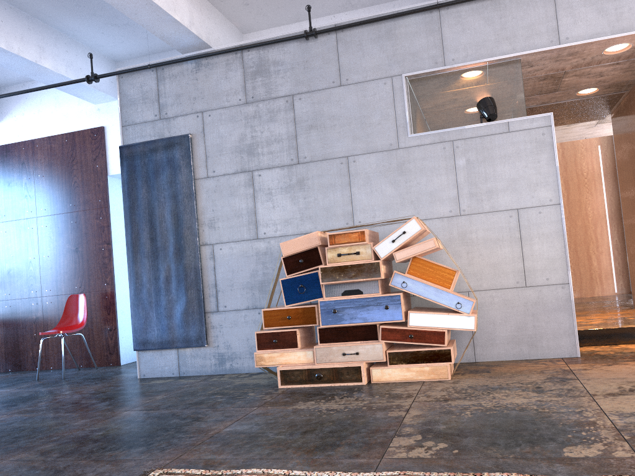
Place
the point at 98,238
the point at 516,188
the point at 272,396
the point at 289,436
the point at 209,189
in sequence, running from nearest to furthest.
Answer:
the point at 289,436 < the point at 272,396 < the point at 516,188 < the point at 209,189 < the point at 98,238

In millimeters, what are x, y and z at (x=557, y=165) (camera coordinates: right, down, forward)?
(1898, -737, 4806)

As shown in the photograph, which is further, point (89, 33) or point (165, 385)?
point (89, 33)

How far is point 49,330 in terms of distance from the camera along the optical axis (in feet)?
24.2

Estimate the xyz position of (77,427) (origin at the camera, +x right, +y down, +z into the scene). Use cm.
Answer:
(-182, 123, 380)

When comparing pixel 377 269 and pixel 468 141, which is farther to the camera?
pixel 468 141

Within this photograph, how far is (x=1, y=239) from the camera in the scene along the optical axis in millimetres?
7629

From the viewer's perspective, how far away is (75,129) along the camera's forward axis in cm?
739

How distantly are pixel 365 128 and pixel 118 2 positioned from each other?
2465mm

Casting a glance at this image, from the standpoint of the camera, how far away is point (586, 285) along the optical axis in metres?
9.27

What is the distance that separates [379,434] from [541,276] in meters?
2.53

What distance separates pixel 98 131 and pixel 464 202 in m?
5.02

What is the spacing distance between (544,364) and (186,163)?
3956mm

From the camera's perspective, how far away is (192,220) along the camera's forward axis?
5.69 m

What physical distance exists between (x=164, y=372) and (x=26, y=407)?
134cm

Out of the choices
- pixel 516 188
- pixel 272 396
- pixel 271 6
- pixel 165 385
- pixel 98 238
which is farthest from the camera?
pixel 98 238

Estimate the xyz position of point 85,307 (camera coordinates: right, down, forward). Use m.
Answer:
(-3.20, 0.72, 6.87)

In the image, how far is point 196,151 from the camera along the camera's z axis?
574cm

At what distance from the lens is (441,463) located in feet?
8.01

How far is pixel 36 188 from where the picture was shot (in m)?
7.49

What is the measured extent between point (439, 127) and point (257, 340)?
2.59 meters

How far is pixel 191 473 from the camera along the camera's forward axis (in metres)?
2.53

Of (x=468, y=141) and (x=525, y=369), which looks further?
(x=468, y=141)
